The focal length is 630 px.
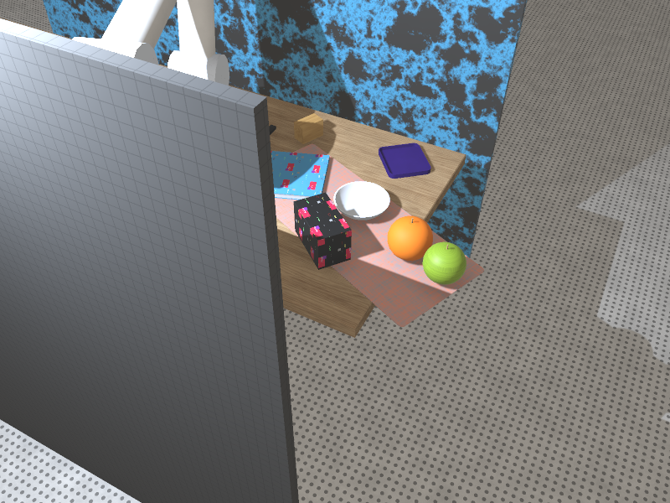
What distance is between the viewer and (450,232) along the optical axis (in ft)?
6.247

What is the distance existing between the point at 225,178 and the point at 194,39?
84.9cm

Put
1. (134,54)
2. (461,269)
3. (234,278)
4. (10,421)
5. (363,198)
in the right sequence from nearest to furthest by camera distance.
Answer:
(234,278) → (134,54) → (461,269) → (363,198) → (10,421)

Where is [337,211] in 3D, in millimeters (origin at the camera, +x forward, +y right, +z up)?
(1148, 4, 73)

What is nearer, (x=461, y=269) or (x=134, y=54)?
(x=134, y=54)

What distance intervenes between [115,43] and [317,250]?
1.517 feet

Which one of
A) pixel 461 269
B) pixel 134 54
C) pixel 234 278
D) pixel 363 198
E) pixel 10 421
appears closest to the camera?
pixel 234 278

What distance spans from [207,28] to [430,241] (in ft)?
2.153

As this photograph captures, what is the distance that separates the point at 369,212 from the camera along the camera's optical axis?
1.256m

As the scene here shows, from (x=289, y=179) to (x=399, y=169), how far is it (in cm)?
24.0

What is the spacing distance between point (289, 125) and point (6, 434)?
1.081 metres

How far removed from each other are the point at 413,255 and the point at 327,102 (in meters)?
0.831

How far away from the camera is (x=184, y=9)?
129.2 centimetres

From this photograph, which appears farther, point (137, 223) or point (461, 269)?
point (461, 269)

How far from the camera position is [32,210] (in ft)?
2.649

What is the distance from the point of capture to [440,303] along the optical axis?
195.4cm

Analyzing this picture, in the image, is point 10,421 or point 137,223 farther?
point 10,421

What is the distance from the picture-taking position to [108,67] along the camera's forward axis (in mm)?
560

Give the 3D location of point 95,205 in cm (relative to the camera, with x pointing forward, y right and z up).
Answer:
(72.3, -27.5, 5.3)

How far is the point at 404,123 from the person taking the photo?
1.730m

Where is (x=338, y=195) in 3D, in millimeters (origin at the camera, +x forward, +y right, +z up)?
(1267, 8, 112)

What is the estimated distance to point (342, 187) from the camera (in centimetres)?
127.4

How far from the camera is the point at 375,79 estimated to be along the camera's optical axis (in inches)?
66.32
